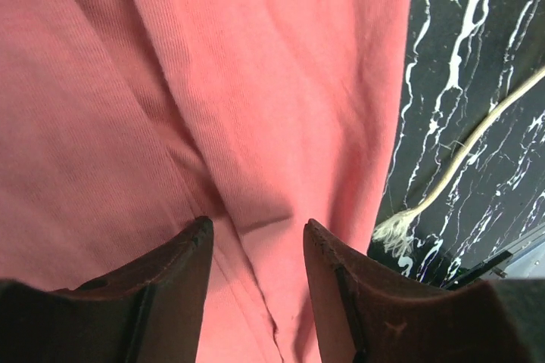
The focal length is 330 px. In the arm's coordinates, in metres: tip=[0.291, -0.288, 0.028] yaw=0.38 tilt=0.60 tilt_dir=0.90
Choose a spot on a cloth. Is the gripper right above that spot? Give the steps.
Cloth: at (147, 113)
Spot straight below the gripper: (256, 223)
Gap right in the image ~ -0.037 m
Gap up in the image ~ 0.058 m
Image right, in the arm's axes = (cos(yaw), sin(yaw)) = (cos(0.38), sin(0.38)) = (0.929, 0.371)
Image up, in the arm's axes = (-sin(yaw), cos(yaw)) = (-0.371, 0.929)
Move = gap right * image right + gap up * image up = -0.037 * (0.929, 0.371) + 0.058 * (-0.371, 0.929) = (-0.056, 0.040) m
New position = tip + move = (0.291, -0.288) + (-0.056, 0.040) = (0.235, -0.248) m
Distance to move = sqrt((-0.056)**2 + 0.040**2) = 0.069 m
Lined up (within 0.02 m)? 0.069 >= 0.02, so no
